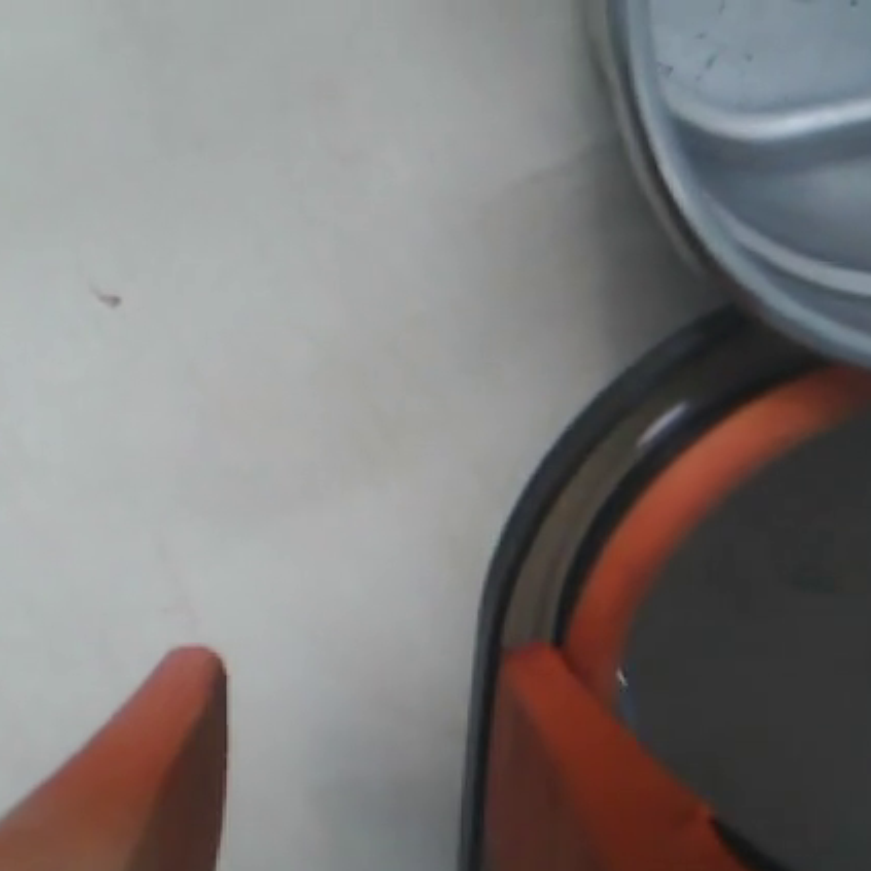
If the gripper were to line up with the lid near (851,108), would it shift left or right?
Right

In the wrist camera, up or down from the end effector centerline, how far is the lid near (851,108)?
Up by 0.067 m

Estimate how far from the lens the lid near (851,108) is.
0.127 m

